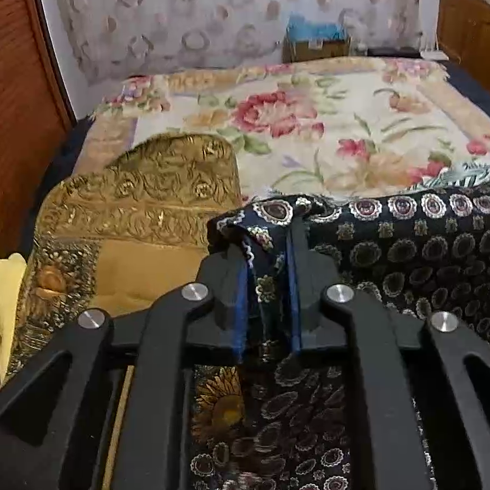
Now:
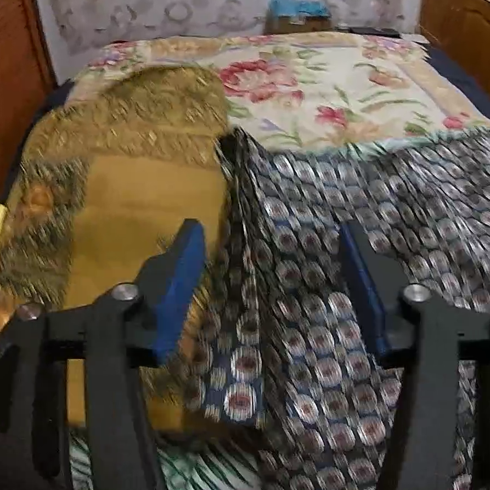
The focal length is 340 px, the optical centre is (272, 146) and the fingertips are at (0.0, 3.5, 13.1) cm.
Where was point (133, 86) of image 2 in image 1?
[140, 158]
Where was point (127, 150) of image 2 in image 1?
[135, 233]
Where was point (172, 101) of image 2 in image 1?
[180, 174]
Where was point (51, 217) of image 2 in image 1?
[64, 302]
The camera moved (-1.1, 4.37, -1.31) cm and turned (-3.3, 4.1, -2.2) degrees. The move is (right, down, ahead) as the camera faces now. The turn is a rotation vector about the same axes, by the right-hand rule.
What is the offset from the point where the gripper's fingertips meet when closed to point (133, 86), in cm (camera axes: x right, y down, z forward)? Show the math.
Same point in image 1: (140, 158)
Lens distortion: too large to triangulate
Estimated depth ≈ 29.5 cm
Right of the camera ≈ -12.9 cm
Down from the camera ≈ -5.6 cm
Offset = (right, down, depth) - fingertips = (-12.9, -5.6, 29.5) - (0.0, 3.5, 13.1) = (-12.9, -9.1, 16.4) cm
Between the fingers? no
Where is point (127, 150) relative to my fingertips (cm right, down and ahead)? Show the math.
Same point in image 1: (135, 233)
Lens distortion: too large to triangulate
Estimated depth ≈ 24.2 cm
Right of the camera ≈ -11.0 cm
Down from the camera ≈ 0.3 cm
Offset = (right, down, depth) - fingertips = (-11.0, 0.3, 24.2) - (0.0, 3.5, 13.1) = (-11.0, -3.2, 11.1) cm
Between the fingers? no
